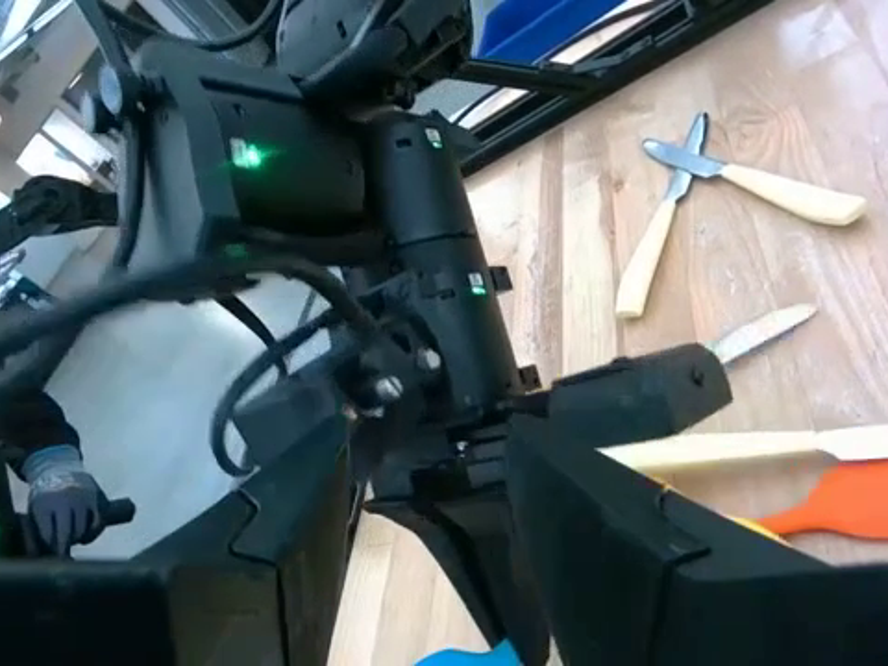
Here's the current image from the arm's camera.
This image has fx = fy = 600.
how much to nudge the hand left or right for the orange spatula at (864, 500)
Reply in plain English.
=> 220 mm to the right or so.
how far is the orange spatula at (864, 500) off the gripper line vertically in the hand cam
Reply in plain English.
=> Go 110 mm down.
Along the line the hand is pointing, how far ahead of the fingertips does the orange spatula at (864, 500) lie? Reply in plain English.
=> Something like 137 mm.
